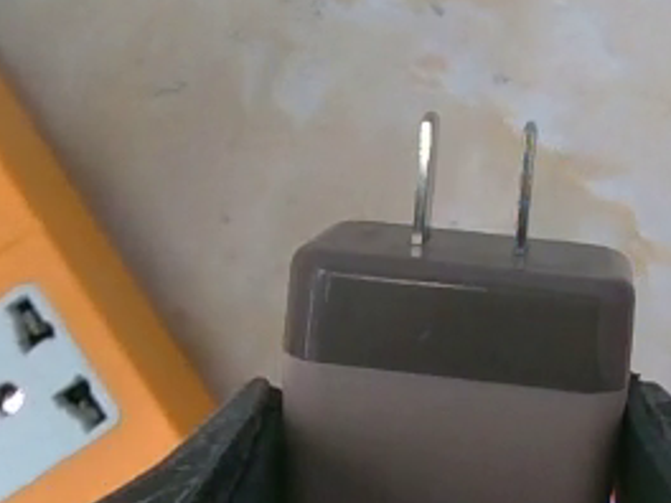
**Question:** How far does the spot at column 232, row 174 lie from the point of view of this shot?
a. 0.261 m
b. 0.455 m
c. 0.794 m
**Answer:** a

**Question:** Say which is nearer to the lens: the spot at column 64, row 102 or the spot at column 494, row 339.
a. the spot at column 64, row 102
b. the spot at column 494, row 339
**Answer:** b

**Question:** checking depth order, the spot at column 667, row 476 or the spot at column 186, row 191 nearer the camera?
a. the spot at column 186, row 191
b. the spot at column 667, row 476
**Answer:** b

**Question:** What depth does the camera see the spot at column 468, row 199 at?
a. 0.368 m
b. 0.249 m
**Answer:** b

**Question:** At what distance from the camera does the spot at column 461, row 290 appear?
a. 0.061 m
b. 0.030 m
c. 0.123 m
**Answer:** c

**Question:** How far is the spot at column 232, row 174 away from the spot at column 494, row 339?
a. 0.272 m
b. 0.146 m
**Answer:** b

